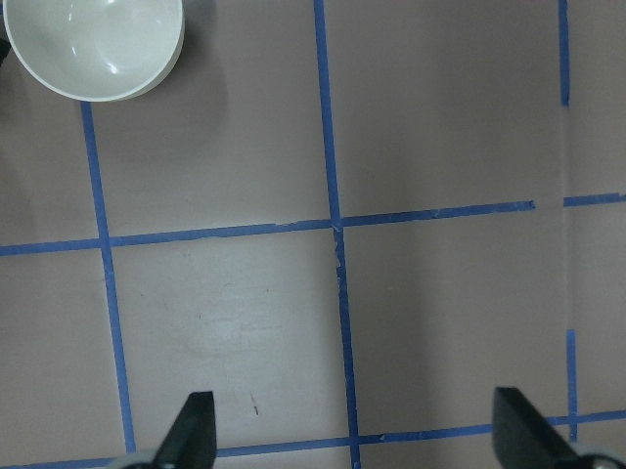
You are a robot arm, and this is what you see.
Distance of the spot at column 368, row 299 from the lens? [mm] Approx. 479 mm
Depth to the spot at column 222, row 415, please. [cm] Approx. 48.9 cm
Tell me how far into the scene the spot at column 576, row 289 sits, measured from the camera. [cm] Approx. 48.1 cm
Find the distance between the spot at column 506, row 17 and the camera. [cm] Approx. 45.2 cm
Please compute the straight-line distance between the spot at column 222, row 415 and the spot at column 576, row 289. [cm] Approx. 40.2 cm
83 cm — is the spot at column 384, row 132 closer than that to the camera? Yes
